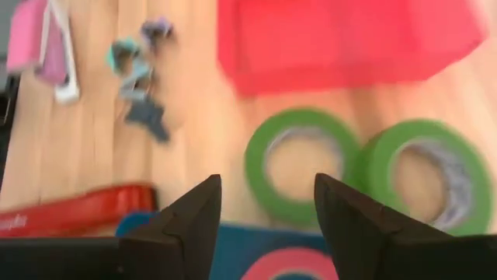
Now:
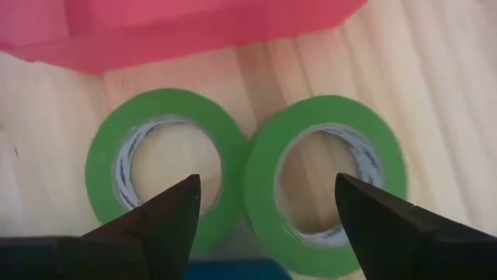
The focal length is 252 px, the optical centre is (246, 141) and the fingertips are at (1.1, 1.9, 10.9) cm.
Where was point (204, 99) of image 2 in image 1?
[327, 118]
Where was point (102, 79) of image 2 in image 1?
[254, 102]
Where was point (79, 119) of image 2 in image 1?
[235, 126]
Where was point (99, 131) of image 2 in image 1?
[254, 133]
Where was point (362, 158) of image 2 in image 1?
[452, 169]
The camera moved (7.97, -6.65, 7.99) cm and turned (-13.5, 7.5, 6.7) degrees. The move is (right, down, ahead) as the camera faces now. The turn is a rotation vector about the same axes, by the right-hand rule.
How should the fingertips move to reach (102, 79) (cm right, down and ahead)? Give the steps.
Same point in image 1: (254, 102)
Lens distortion: small
Corrected for the turn = (254, 102) rotated by (13.5, -7.5, -6.7) degrees = (212, 39)
Parallax in x = 212 − 102 = 110 px
Pixels from centre = 212 − 246 = -34 px
Depth = (focal length × move right − pixels from centre × move ahead) / parallax = (252 × 7.97 − (-34) × 7.99) / 110 = (2008.44 − (-271.66)) / 110 = 2280.1 / 110 = 20.7 cm
Right of the camera ≈ -12.0 cm
Down from the camera ≈ -5.1 cm
Offset = (right, down, depth) − fingertips = (-12.0, -5.1, 20.7) − (1.1, 1.9, 10.9) = (-13.1, -7.0, 9.8) cm
Between the fingers? no
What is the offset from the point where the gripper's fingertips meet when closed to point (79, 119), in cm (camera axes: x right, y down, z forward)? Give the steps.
Same point in image 1: (235, 126)
Lens distortion: small
Corrected for the turn = (235, 126) rotated by (13.5, -7.5, -6.7) degrees = (195, 67)
Parallax in x = 195 − 79 = 116 px
Pixels from centre = 195 − 246 = -51 px
Depth = (focal length × move right − pixels from centre × move ahead) / parallax = (252 × 7.97 − (-51) × 7.99) / 116 = (2008.44 − (-407.49)) / 116 = 2415.93 / 116 = 20.8 cm
Right of the camera ≈ -13.9 cm
Down from the camera ≈ -1.9 cm
Offset = (right, down, depth) − fingertips = (-13.9, -1.9, 20.8) − (1.1, 1.9, 10.9) = (-15.0, -3.8, 9.9) cm
Between the fingers? no
